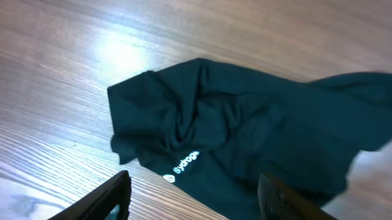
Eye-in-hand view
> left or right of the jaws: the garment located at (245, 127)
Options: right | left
right
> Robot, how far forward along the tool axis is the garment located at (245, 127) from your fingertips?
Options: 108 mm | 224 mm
224 mm
